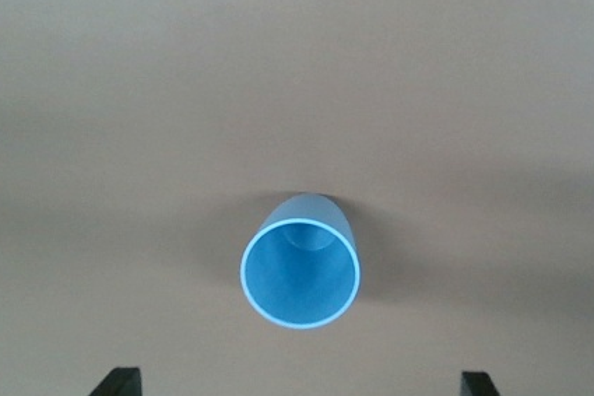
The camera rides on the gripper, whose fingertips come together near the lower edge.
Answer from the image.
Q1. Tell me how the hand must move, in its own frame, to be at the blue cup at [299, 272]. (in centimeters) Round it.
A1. left 2, then down 4, then forward 26

